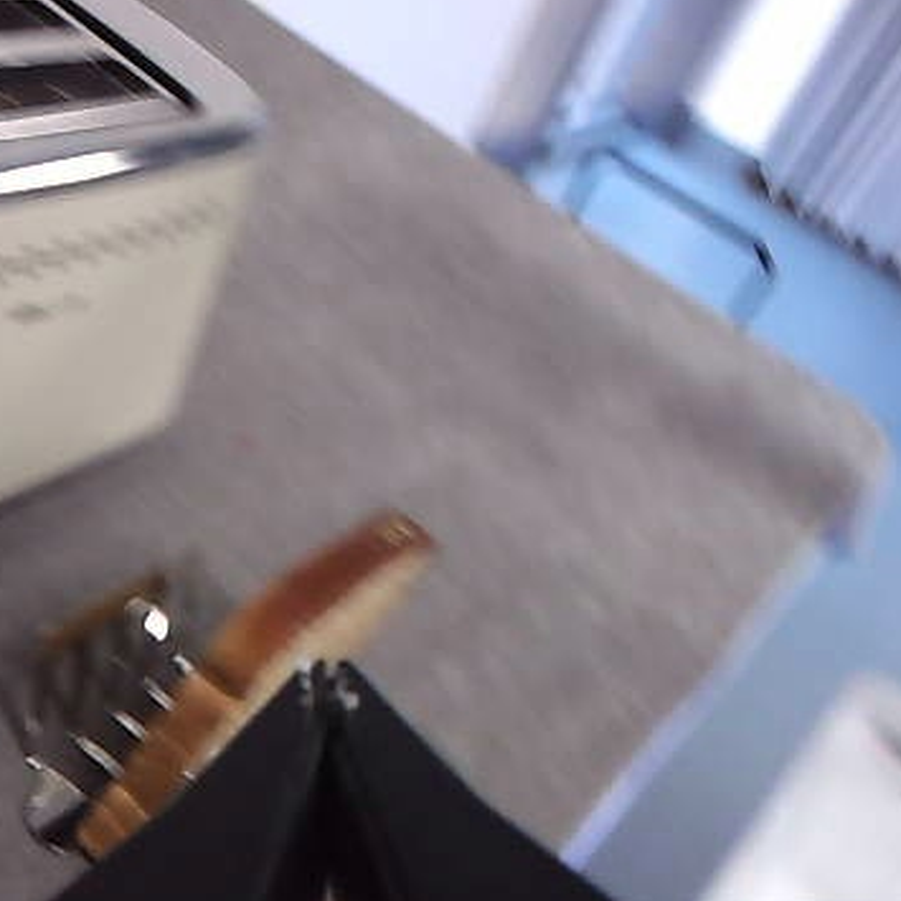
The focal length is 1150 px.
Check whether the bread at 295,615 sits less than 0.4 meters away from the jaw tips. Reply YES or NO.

YES

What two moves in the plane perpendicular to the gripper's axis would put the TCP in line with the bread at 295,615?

0.009 meters to the left, 0.079 meters down

